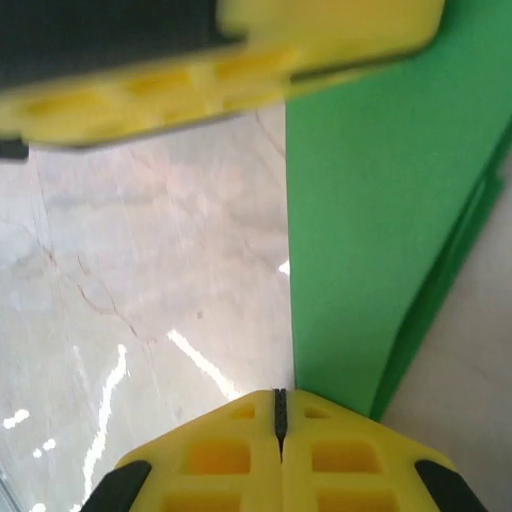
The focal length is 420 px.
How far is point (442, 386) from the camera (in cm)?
7.5
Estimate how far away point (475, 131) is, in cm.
6.2
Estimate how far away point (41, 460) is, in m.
0.19
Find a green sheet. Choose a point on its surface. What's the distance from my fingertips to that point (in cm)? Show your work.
Where the fingertips would meet: pixel (282, 415), depth ≈ 9.3 cm
Green sheet: pixel (398, 152), depth ≈ 7.0 cm
Forward = object depth − fingertip depth = 7.0 − 9.3 = -2.3 cm
Right of the fingertips ≈ 1.9 cm
Down from the fingertips ≈ -5.3 cm
Total distance = √(forward² + right² + down²) = √((-2.3)² + 1.9² + (-5.3)²) = 6.1 cm
